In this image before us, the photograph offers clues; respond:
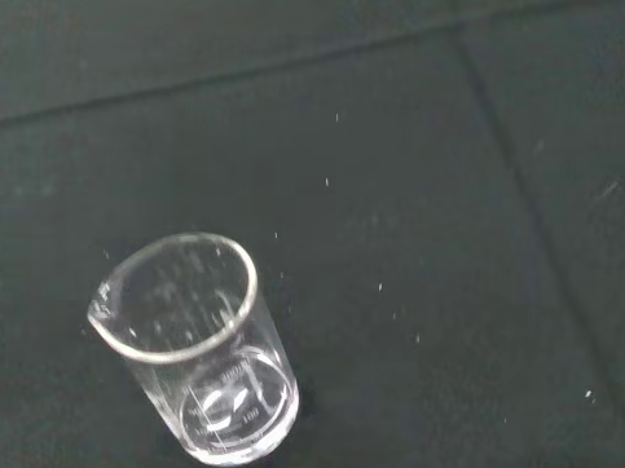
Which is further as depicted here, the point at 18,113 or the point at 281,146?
the point at 18,113

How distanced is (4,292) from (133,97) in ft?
0.622

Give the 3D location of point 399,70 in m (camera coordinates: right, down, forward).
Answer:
(0.062, -0.117, 0.568)

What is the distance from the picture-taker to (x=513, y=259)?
1.402ft

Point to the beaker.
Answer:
[194, 351]

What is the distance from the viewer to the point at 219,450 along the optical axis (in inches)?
14.17

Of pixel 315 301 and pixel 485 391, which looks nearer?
pixel 485 391

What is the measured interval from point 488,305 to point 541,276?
0.112 ft

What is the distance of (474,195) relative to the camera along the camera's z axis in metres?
0.467

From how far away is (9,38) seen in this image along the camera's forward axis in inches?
27.66

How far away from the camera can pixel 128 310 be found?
0.346 metres

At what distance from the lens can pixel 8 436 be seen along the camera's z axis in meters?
0.411

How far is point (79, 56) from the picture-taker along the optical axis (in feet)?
2.168

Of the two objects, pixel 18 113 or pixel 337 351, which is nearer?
pixel 337 351

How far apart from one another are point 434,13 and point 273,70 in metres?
0.131

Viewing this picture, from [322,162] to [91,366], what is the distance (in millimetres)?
192

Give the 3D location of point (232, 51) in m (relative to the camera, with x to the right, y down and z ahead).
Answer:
(-0.062, -0.143, 0.625)

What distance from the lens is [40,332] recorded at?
1.499ft
